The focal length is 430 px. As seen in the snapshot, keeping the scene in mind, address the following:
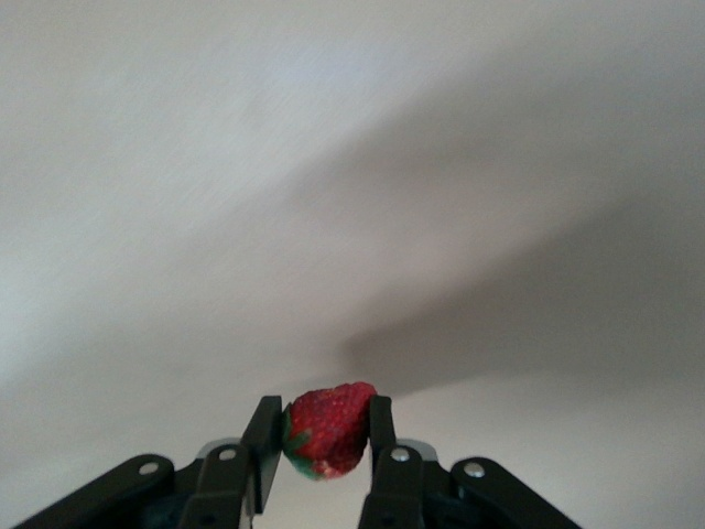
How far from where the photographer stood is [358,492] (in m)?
0.221

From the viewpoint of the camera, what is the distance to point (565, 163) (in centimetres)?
16.4

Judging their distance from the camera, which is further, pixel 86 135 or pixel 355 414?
pixel 86 135

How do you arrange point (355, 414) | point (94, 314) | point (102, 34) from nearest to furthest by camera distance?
point (355, 414) → point (102, 34) → point (94, 314)

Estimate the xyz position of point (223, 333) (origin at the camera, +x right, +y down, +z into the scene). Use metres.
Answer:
(-0.064, 0.032, 0.206)

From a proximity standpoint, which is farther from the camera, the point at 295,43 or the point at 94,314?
the point at 94,314

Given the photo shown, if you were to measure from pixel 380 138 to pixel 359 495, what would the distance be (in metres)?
0.179

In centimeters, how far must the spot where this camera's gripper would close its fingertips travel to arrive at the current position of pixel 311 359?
4.3

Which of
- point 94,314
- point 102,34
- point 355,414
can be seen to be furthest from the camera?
point 94,314

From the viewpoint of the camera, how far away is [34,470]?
0.249 m

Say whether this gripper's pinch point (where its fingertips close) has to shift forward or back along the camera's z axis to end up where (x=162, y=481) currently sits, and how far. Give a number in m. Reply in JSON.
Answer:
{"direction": "back", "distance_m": 0.058}

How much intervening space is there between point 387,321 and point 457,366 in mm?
38

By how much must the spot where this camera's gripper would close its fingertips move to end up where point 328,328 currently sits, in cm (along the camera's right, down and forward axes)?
(-0.1, -3.1, 3.3)

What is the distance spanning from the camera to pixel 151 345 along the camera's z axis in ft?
0.701

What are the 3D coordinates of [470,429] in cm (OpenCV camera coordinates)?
(5.5, 7.8, 20.2)

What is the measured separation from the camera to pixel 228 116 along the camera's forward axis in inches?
6.92

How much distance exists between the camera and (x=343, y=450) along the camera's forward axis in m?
0.138

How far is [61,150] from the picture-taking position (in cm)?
19.0

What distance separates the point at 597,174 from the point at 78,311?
0.246 meters

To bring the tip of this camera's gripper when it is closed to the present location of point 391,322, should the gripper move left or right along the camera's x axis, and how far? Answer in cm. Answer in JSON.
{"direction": "right", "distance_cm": 2.7}

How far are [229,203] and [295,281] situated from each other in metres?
0.045

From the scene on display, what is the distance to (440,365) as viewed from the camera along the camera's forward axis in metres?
0.195

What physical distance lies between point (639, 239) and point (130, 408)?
256 millimetres

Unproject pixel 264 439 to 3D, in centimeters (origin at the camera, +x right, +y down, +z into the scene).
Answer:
(-2.8, 5.3, 13.0)

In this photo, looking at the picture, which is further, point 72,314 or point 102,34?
point 72,314

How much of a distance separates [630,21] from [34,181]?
25.4 cm

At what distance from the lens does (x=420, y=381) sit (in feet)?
0.652
